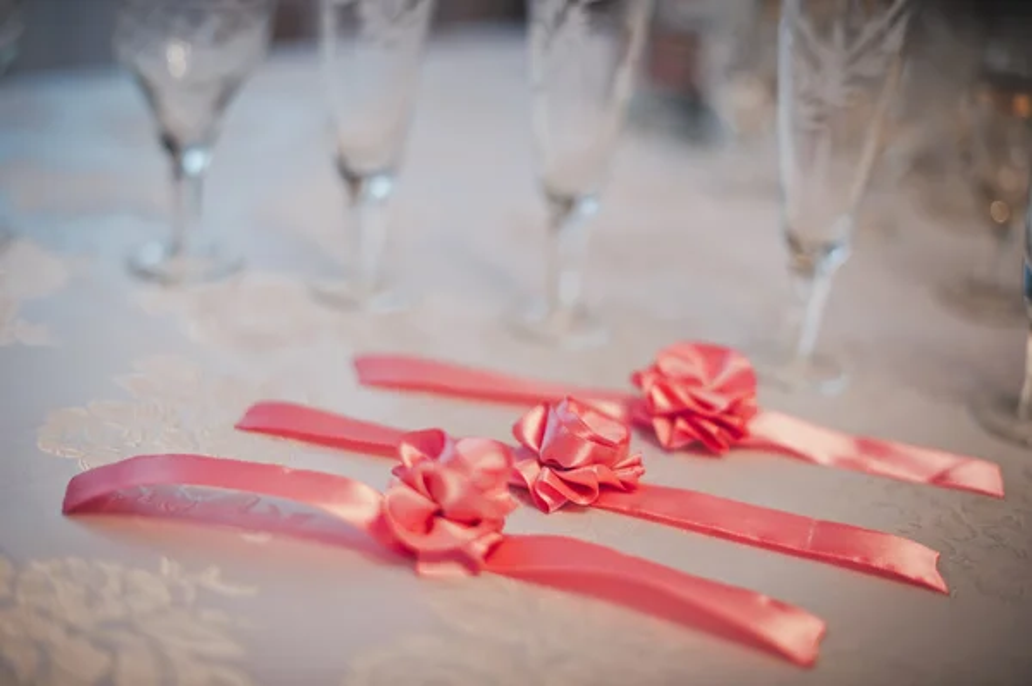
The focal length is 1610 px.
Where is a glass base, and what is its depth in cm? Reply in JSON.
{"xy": [183, 263], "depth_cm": 89.9}
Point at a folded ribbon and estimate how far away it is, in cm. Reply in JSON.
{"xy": [446, 530], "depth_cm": 64.5}
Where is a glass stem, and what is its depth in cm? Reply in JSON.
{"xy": [368, 227], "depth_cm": 96.7}
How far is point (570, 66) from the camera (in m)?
0.841
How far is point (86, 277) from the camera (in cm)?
87.2
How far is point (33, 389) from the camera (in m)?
0.745
